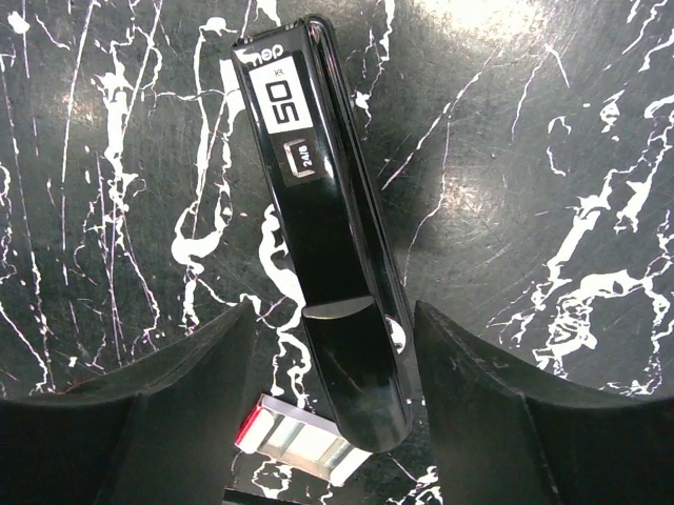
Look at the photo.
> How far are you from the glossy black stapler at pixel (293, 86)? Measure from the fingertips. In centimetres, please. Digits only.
7.6
